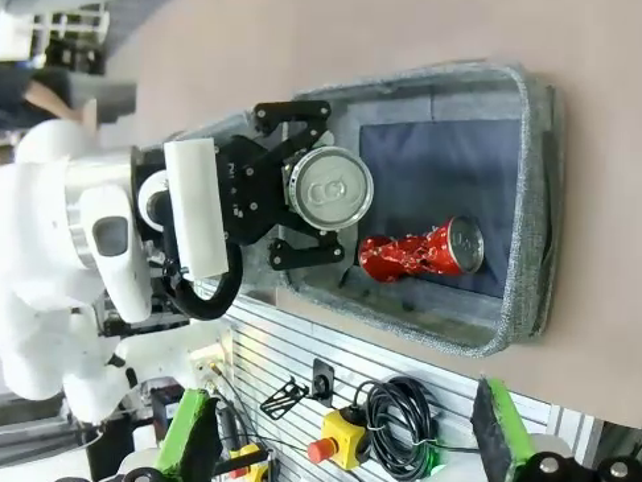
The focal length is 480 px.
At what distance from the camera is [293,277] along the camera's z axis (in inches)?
21.47

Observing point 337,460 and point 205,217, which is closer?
point 205,217

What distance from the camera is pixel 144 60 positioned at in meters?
1.138

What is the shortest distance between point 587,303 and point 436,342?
0.437 feet

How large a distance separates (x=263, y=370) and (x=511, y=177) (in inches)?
30.35

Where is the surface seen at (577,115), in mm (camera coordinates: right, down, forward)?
(214, -108, 353)

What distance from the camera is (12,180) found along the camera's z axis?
0.294 metres

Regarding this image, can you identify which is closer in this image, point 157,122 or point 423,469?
point 423,469

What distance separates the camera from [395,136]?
1.639ft

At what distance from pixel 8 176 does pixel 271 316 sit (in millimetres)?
731

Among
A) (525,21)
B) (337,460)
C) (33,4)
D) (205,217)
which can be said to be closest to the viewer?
(205,217)

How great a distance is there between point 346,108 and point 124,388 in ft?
2.867

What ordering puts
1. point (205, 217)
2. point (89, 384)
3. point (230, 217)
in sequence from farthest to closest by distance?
point (89, 384) → point (230, 217) → point (205, 217)

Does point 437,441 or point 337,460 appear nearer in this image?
point 437,441

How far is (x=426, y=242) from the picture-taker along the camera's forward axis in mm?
430

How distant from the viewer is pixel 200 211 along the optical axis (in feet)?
0.836

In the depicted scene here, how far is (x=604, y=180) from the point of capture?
33.9cm

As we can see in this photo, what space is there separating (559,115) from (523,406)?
0.363 m

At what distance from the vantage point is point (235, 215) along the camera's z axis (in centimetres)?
34.4

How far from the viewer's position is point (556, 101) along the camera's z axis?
1.187 ft

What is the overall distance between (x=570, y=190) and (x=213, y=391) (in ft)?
3.239

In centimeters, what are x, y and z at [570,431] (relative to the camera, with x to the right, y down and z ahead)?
(29.9, 22.6, 49.0)

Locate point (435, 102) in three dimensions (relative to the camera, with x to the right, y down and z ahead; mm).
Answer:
(112, -138, 452)
